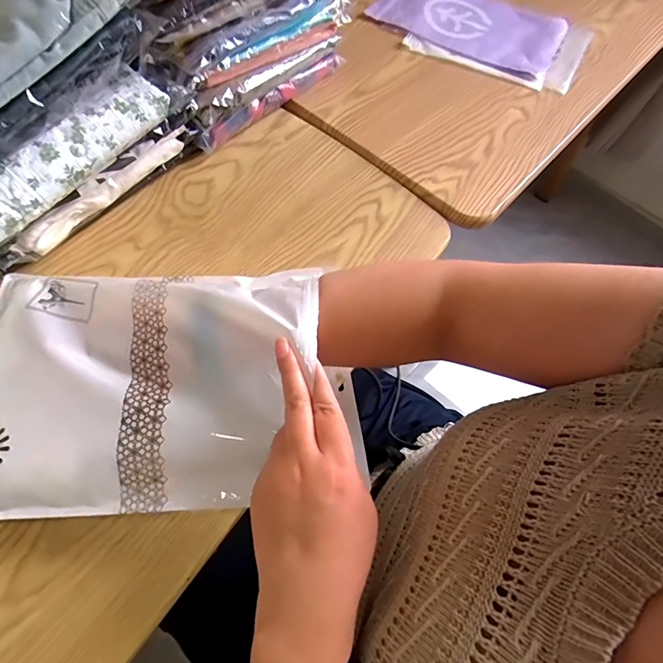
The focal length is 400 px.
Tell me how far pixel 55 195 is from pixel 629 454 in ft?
1.532

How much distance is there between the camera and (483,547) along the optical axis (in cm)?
21.4

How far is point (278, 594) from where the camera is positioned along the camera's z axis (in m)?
0.226

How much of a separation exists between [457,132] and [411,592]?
1.892ft

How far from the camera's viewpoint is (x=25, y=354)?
0.329 meters

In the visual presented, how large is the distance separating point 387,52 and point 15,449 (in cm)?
74.8

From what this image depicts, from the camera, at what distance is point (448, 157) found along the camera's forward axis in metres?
0.560

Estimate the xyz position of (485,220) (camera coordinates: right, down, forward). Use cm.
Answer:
(19.4, -14.1, 51.5)

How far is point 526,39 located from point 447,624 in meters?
0.894

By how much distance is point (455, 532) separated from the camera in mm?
231

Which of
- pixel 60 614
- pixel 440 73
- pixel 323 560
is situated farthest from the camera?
pixel 440 73

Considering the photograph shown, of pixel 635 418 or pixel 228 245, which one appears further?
pixel 228 245

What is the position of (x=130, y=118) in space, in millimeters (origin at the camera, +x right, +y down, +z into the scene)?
(-200, -212, 387)

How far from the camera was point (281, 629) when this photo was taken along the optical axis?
0.219 m

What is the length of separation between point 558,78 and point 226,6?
0.536 metres

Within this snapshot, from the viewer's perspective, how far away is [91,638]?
0.304 metres

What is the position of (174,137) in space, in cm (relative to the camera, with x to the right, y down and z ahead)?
(-19.3, -23.8, 47.9)

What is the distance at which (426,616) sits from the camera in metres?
0.216

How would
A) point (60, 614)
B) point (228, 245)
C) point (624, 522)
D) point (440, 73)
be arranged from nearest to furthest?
point (624, 522)
point (60, 614)
point (228, 245)
point (440, 73)

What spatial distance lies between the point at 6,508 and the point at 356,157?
20.49 inches

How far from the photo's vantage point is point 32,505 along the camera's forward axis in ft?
0.962

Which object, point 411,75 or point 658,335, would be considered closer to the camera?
point 658,335

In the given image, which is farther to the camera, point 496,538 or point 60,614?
point 60,614
